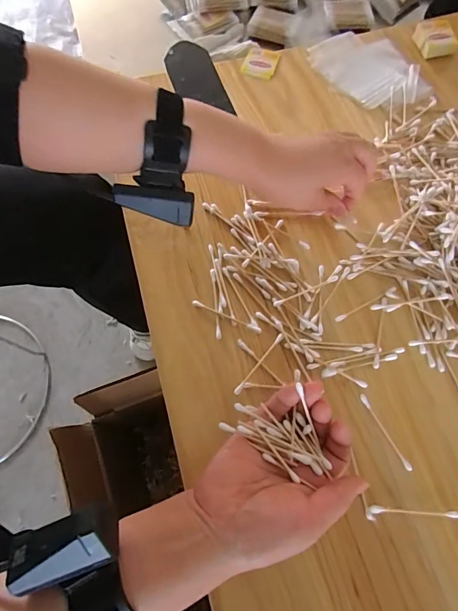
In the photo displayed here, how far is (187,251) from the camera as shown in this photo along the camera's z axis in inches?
15.73

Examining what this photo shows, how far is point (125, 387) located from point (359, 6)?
2.116ft

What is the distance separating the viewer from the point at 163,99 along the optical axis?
0.302 m

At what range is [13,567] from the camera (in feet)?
0.794

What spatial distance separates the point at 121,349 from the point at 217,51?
0.601 m

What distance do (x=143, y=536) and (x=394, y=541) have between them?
0.197 meters

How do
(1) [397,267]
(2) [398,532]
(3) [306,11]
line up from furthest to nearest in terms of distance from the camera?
(3) [306,11] > (1) [397,267] > (2) [398,532]

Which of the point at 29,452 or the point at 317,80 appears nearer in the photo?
the point at 317,80

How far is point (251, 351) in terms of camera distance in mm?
361

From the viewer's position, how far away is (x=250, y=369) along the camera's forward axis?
13.95 inches

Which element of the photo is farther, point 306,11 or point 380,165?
point 306,11

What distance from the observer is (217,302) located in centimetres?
37.9

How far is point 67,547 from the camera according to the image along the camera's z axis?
234 millimetres

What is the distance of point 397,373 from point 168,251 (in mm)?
251

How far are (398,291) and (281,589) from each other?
0.912 feet

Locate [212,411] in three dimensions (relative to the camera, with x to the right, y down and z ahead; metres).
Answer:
(-0.014, 0.094, 0.343)

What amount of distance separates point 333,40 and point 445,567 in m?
0.580

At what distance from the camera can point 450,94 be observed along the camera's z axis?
0.481m

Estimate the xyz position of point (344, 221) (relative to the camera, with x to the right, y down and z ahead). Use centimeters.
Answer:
(11.3, -8.3, 38.0)

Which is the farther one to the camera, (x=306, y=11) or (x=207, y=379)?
(x=306, y=11)

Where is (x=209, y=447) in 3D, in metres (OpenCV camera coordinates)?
(-0.016, 0.121, 0.330)

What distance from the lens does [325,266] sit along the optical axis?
39.5 centimetres

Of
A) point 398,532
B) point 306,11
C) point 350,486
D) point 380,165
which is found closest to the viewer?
point 350,486
